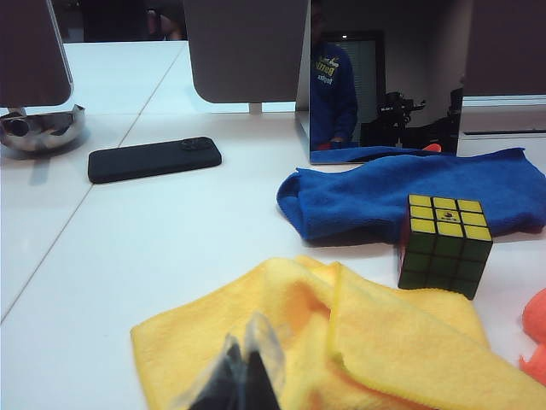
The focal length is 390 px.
Between point column 229, row 273 and point column 170, row 108, which is further from where the shot was taken?
Options: point column 170, row 108 | point column 229, row 273
point column 170, row 108
Looking from the camera, how much further away is point column 132, row 94 than point column 432, row 272?
Options: 0.47 m | 1.26 m | 0.77 m
0.47 m
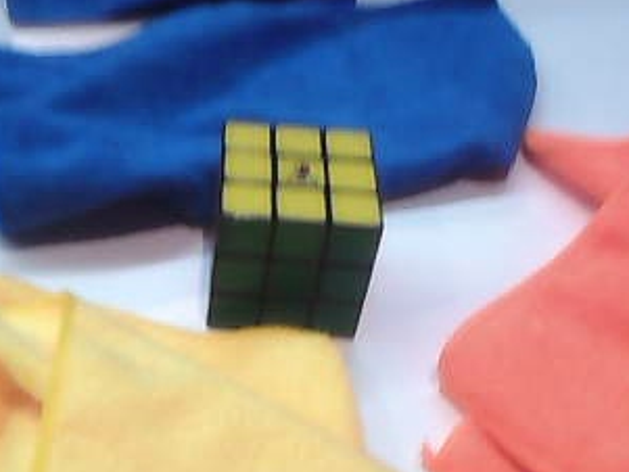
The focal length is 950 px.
Between point column 611, row 136 and point column 7, row 234, which is further from where the shot was taken?
Options: point column 7, row 234 | point column 611, row 136
point column 611, row 136
Looking from the camera, how much further away is point column 471, row 109 than point column 207, row 368?
Options: 0.31 m | 0.53 m | 0.10 m | 0.18 m
0.18 m
